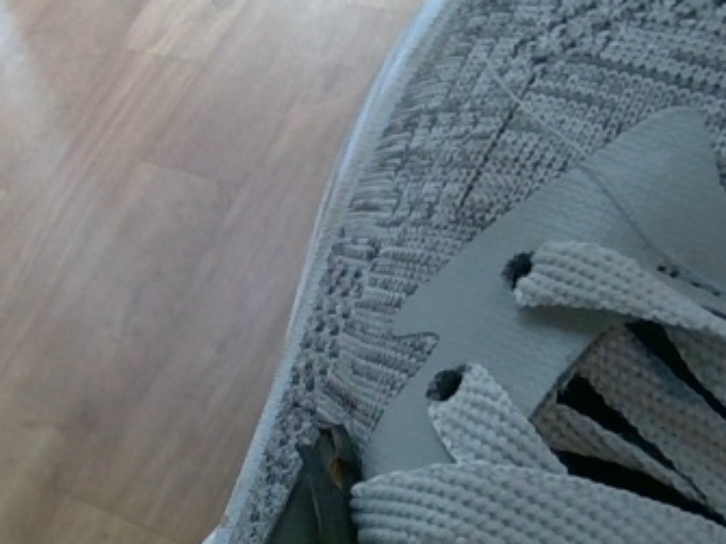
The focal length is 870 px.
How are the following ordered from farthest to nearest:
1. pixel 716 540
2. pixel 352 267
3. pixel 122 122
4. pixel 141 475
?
pixel 122 122 → pixel 141 475 → pixel 352 267 → pixel 716 540

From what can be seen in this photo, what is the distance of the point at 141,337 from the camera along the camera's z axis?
0.676 metres

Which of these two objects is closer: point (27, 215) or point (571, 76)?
point (571, 76)

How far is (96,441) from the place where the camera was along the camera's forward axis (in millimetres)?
629

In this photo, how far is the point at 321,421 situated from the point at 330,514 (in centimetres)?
1.9

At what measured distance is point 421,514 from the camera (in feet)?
0.254

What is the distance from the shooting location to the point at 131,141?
0.793 meters

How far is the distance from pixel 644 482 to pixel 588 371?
0.012 m

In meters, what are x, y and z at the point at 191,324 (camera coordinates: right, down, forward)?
(-0.137, 0.041, 0.678)

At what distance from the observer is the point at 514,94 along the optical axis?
10.0 centimetres

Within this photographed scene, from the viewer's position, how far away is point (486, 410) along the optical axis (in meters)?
0.082

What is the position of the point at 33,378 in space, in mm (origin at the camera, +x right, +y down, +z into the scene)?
(-261, 84, 664)

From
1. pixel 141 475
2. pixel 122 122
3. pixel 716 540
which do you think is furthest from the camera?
pixel 122 122

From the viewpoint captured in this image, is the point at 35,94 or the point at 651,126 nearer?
the point at 651,126

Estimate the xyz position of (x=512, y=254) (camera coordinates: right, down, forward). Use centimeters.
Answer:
(1.5, -0.2, 9.2)

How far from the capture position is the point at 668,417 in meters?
0.088

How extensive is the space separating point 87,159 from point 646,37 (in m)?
0.750

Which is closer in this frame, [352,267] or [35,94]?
[352,267]

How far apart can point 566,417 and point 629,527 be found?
14 mm

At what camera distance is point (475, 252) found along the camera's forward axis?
0.095 m

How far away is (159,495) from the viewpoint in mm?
603

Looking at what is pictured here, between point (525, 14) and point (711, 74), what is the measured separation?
0.022 metres
